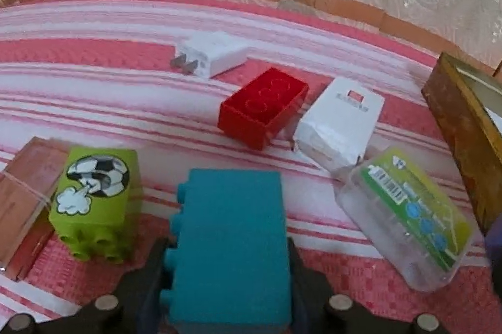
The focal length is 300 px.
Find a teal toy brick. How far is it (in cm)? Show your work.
Position in the image: (227, 263)
Opposite edges: (165, 254), (288, 254)
Size in the image = 288 - 165 = 123 px
Physical size ≈ 4.1 cm
Depth = focal length · physical size / size in the image = 300 · 4.1 / 123 = 10.0 cm
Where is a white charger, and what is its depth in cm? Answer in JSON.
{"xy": [206, 55], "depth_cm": 20.4}
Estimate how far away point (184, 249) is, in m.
0.097
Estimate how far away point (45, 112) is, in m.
0.181
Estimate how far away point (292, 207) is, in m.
0.153
